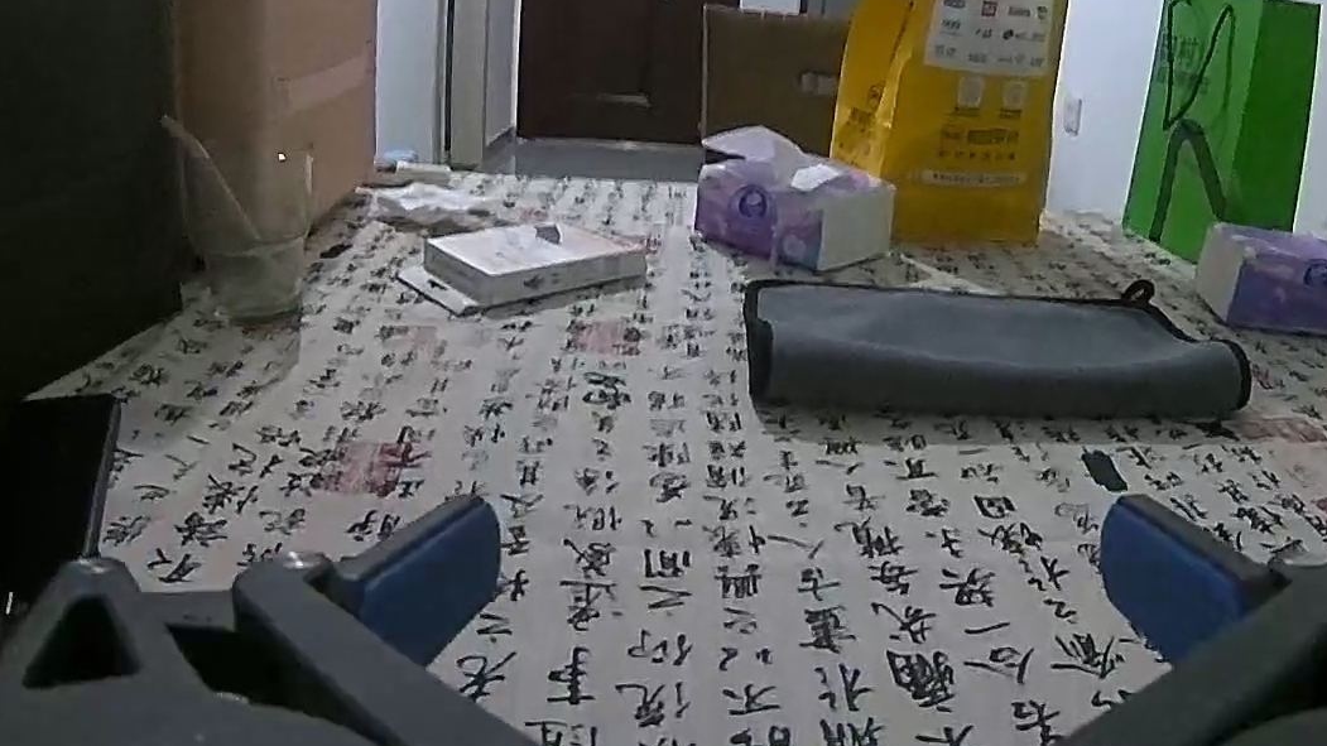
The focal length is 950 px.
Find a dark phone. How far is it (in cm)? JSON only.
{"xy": [33, 499], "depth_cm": 28.2}
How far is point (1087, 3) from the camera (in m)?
2.144
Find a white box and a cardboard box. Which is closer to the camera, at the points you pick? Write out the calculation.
White box: at (530, 259), depth ~ 60.3 cm
Cardboard box: at (777, 202), depth ~ 71.2 cm
Comparison: 60.3 < 71.2
Closer: white box
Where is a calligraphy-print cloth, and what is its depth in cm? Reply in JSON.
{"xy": [727, 578], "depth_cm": 33.8}
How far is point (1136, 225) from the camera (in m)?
0.945
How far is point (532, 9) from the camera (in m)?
4.667
